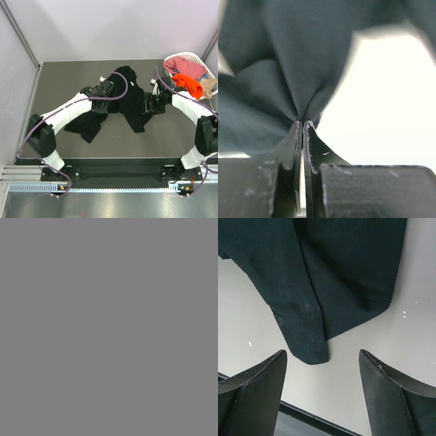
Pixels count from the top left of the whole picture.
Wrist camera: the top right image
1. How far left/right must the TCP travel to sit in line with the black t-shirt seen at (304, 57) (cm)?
0.1 centimeters to the right
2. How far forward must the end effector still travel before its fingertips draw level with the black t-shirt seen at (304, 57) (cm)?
9.6 centimeters
